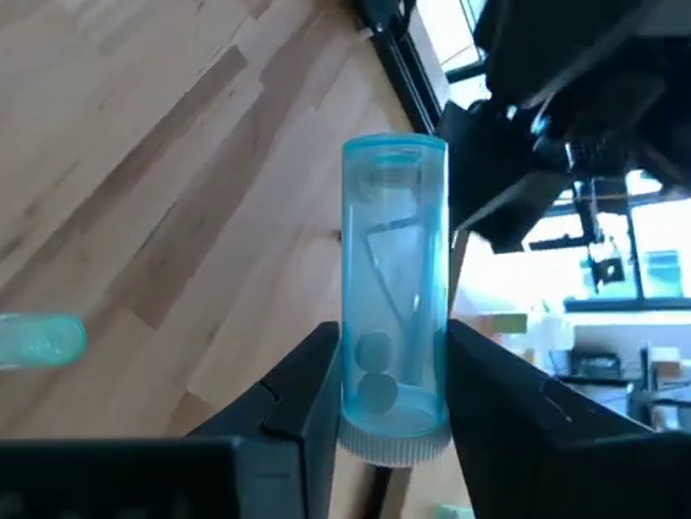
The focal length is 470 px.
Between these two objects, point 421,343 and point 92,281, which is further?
point 92,281

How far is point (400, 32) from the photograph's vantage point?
2.013 feet

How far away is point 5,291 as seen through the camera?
24.4cm

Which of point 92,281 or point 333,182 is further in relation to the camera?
point 333,182

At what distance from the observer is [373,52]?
598mm

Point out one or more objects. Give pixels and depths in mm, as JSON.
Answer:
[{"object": "blue-teal medicine bottle", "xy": [392, 274], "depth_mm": 95}]

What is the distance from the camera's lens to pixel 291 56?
1.503ft

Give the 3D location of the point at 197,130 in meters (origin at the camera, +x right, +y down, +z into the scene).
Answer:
(-0.112, -0.098, 0.356)

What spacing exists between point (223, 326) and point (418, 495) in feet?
0.603

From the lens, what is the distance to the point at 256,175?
405 mm

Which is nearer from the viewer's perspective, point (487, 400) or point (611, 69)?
point (487, 400)

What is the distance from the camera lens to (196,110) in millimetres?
356

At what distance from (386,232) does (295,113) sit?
0.392m

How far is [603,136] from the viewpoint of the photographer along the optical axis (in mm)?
161

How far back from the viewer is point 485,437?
0.077 m

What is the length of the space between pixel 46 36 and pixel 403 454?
30.7 cm

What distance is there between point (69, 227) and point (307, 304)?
22.4 cm

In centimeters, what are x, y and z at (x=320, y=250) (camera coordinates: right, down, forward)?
(-2.5, -0.9, 47.0)
